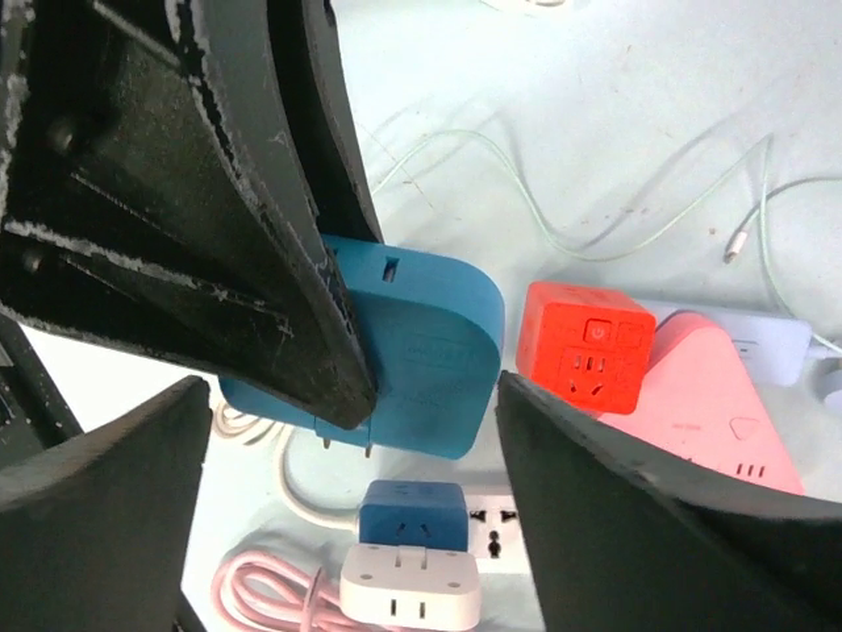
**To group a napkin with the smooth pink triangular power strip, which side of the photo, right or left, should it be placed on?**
Right.

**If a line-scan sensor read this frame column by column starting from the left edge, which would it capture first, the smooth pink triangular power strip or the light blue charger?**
The light blue charger.

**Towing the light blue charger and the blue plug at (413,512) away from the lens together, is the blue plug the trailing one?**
No.

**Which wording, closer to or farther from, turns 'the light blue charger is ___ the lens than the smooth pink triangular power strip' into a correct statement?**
Closer to.

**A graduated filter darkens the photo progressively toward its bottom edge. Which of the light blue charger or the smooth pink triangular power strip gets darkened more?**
The smooth pink triangular power strip.

